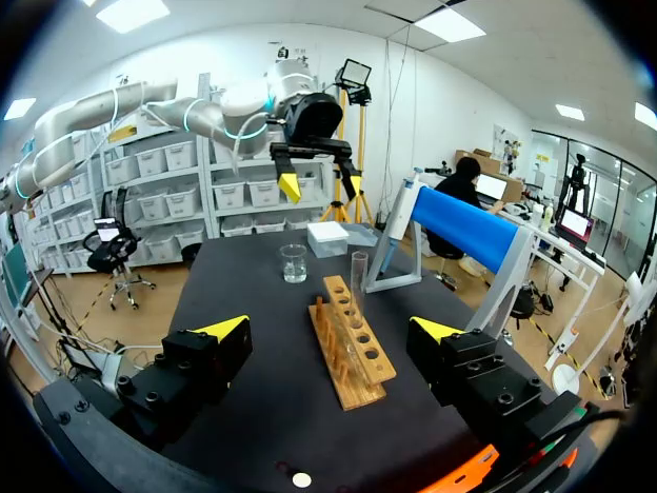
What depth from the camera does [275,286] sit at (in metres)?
0.549

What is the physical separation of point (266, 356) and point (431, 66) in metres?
3.594

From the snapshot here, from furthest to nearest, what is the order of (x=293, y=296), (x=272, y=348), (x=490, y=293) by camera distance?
(x=293, y=296) → (x=272, y=348) → (x=490, y=293)

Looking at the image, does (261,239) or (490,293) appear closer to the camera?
(490,293)

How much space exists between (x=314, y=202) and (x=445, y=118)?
2.408 meters

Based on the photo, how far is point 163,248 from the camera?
170.9 centimetres

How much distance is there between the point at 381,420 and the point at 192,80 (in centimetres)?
283.5

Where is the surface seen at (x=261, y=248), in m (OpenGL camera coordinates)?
(-0.227, -0.006, -0.734)

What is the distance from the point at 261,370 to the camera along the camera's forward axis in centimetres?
32.7

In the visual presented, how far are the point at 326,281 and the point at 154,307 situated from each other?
1.766m

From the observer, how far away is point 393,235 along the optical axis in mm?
418

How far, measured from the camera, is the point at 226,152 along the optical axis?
1610 millimetres

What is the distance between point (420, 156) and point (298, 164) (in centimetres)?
171.1

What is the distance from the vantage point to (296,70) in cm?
35.2

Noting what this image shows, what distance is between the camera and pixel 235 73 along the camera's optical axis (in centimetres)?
165.5

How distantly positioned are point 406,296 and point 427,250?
1927 mm

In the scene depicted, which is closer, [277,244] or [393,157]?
[277,244]

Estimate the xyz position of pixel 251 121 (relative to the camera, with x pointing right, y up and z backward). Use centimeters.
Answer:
(-15.8, 25.2, -38.1)

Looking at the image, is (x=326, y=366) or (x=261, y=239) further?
(x=261, y=239)

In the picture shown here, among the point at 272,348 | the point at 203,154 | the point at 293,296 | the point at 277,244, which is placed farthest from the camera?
the point at 203,154

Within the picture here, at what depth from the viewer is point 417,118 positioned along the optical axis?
8.016ft

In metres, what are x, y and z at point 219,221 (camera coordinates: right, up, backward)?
(-1.063, 0.237, -1.978)

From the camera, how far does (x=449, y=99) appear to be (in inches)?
94.75
